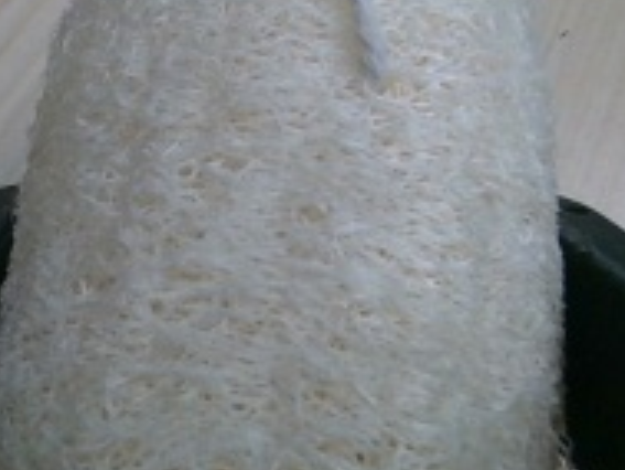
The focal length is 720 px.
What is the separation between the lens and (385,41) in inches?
2.34

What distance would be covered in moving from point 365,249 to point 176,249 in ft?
0.046

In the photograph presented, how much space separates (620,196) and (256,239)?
11.8 cm

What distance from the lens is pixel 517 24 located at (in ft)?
0.221

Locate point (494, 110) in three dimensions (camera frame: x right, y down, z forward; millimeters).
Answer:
(15, -10, 62)

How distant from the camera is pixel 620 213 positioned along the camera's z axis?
0.150m

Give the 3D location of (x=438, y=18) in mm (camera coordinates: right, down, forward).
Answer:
(10, -18, 62)

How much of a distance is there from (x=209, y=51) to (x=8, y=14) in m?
0.106

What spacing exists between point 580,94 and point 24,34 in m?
0.117

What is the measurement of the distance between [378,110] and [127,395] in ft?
0.095

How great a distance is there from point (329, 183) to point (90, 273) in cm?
1.9

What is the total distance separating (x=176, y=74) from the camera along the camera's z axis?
2.29 inches

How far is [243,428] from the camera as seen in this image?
49 millimetres

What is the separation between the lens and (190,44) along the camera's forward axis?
0.059m

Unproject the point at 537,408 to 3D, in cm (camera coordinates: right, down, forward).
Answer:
(1.7, 1.3, 6.0)

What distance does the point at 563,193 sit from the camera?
0.150m

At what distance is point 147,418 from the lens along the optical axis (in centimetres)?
4.9

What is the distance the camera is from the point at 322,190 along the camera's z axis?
0.180ft
